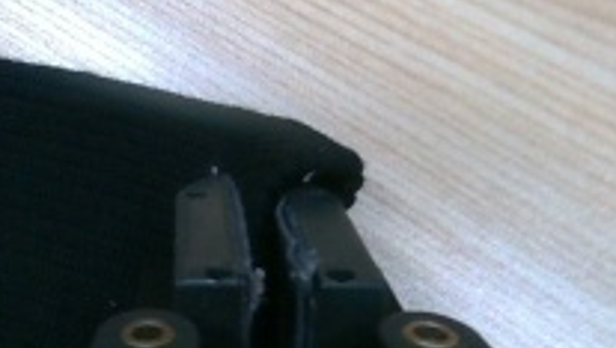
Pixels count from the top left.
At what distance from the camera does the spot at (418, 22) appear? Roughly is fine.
0.14 m

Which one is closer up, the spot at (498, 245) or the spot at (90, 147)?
The spot at (90, 147)

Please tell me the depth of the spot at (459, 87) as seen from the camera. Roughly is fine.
0.14 m

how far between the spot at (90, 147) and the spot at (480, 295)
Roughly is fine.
0.07 m

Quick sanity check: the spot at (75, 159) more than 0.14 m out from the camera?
No

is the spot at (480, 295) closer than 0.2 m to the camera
Yes

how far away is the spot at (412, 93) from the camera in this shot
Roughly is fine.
0.13 m

